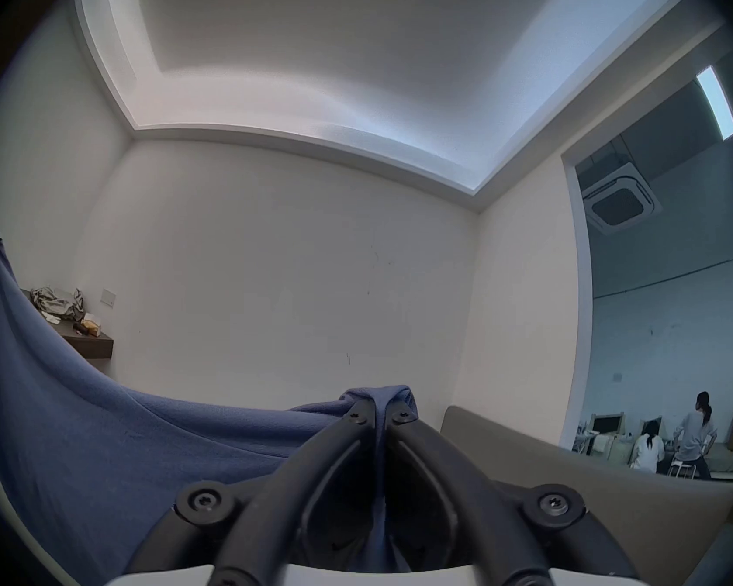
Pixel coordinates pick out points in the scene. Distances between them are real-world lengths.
(1) How distant is the point at (181, 244) from the point at (285, 161)? Use a full sentence.
Solution: The actual distance between the point at (285, 161) and the point at (181, 244) is close to 89 centimeters.
(2) Estimate the distance between the camera and the point at (349, 365). Use a full sentence.
Solution: In this image, the depth of the point at (349, 365) is roughly 135 centimeters.
(3) Give the depth of the point at (229, 304) relative to the camera. Use a full sentence.
Solution: The distance between the camera and the point at (229, 304) comes out to 131 centimeters.
(4) Looking at this photo, would you say the point at (181, 244) is nearer to the camera than the point at (285, 161)? (Y/N)
Solution: Y
(5) Work out how far the point at (183, 297) is from the camera's viewpoint. Use a full sentence.
Solution: The point at (183, 297) lies at roughly 126 centimeters from the camera.
